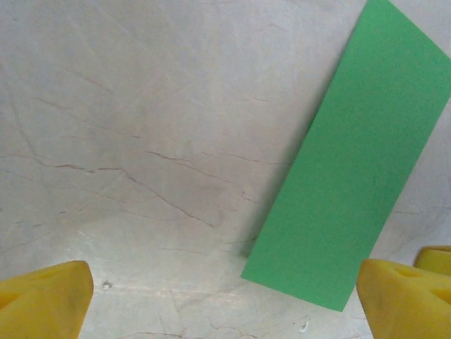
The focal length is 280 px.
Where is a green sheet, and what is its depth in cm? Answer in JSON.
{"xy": [389, 92], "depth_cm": 19.1}
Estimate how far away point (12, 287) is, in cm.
7.2
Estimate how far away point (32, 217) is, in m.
0.13
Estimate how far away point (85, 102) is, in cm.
12.7
